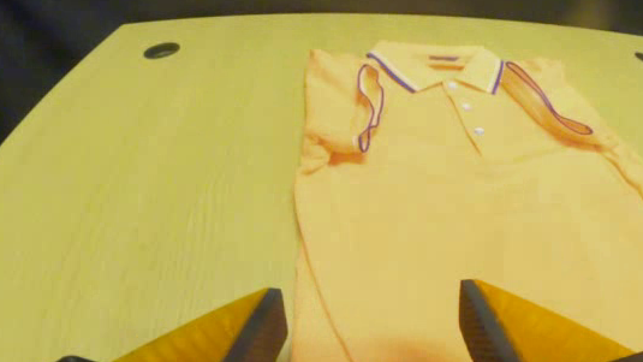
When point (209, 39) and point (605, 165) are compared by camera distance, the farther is point (209, 39).
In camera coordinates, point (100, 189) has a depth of 31.6 cm.
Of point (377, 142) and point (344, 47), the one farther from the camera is point (344, 47).
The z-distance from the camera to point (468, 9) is 58.9 cm.
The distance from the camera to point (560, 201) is 28.5 cm.
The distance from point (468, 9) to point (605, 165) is 44.0 cm.
